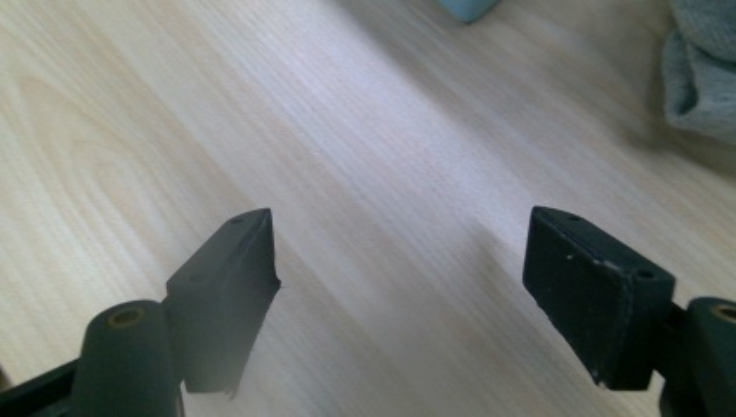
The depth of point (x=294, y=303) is 0.13 m.
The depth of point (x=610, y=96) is 0.13 m.
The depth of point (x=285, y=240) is 0.14 m.
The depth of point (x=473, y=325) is 0.13 m.
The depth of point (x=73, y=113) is 0.15 m.
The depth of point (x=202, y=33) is 0.15 m.
